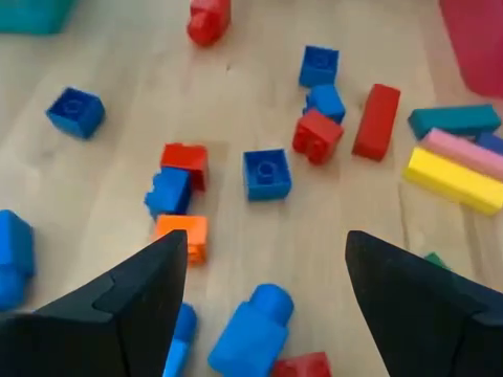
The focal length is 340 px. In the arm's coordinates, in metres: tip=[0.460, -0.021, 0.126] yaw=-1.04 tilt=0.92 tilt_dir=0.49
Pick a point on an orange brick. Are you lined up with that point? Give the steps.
Orange brick: pixel (196, 226)
Spot straight below the gripper: (245, 319)
Error right in the picture: about -0.032 m
Error up in the picture: about 0.057 m
Picture right, in the arm's axes = (cos(yaw), sin(yaw)) = (cos(-1.04), sin(-1.04)) = (0.506, -0.862)
Picture up, in the arm's axes = (-sin(yaw), cos(yaw)) = (0.862, 0.506)
Move = error right * picture right + error up * picture up = -0.032 * (0.506, -0.862) + 0.057 * (0.862, 0.506) = (0.033, 0.056) m
Goal = tip + move = (0.460, -0.021) + (0.033, 0.056) = (0.493, 0.035) m
Length of the move = sqrt(0.033^2 + 0.056^2) = 0.065 m
Lined up (within 0.02 m)? 0.065 >= 0.02, so no
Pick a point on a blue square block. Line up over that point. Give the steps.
Blue square block: pixel (75, 114)
Spot straight below the gripper: (245, 319)
Error right in the picture: about -0.136 m
Error up in the picture: about 0.159 m
Picture right, in the arm's axes = (cos(yaw), sin(yaw)) = (cos(-1.04), sin(-1.04)) = (0.506, -0.862)
Picture up, in the arm's axes = (-sin(yaw), cos(yaw)) = (0.862, 0.506)
Move = error right * picture right + error up * picture up = -0.136 * (0.506, -0.862) + 0.159 * (0.862, 0.506) = (0.068, 0.198) m
Goal = tip + move = (0.460, -0.021) + (0.068, 0.198) = (0.528, 0.177) m
Length of the move = sqrt(0.068^2 + 0.198^2) = 0.209 m
Lined up already (within 0.02 m)? 0.209 >= 0.02, so no
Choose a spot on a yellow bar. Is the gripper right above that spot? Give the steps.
Yellow bar: pixel (468, 187)
Spot straight below the gripper: (245, 319)
Error right in the picture: about 0.173 m
Error up in the picture: about 0.099 m
Picture right, in the arm's axes = (cos(yaw), sin(yaw)) = (cos(-1.04), sin(-1.04)) = (0.506, -0.862)
Picture up, in the arm's axes = (-sin(yaw), cos(yaw)) = (0.862, 0.506)
Move = error right * picture right + error up * picture up = 0.173 * (0.506, -0.862) + 0.099 * (0.862, 0.506) = (0.173, -0.099) m
Goal = tip + move = (0.460, -0.021) + (0.173, -0.099) = (0.633, -0.120) m
Length of the move = sqrt(0.173^2 + (-0.099)^2) = 0.199 m
Lined up (within 0.02 m)? 0.199 >= 0.02, so no
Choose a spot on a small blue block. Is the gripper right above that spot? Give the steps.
Small blue block: pixel (320, 59)
Spot straight below the gripper: (245, 319)
Error right in the picture: about 0.073 m
Error up in the picture: about 0.232 m
Picture right, in the arm's axes = (cos(yaw), sin(yaw)) = (cos(-1.04), sin(-1.04)) = (0.506, -0.862)
Picture up, in the arm's axes = (-sin(yaw), cos(yaw)) = (0.862, 0.506)
Move = error right * picture right + error up * picture up = 0.073 * (0.506, -0.862) + 0.232 * (0.862, 0.506) = (0.237, 0.054) m
Goal = tip + move = (0.460, -0.021) + (0.237, 0.054) = (0.697, 0.033) m
Length of the move = sqrt(0.237^2 + 0.054^2) = 0.243 m
Lined up (within 0.02 m)? 0.243 >= 0.02, so no
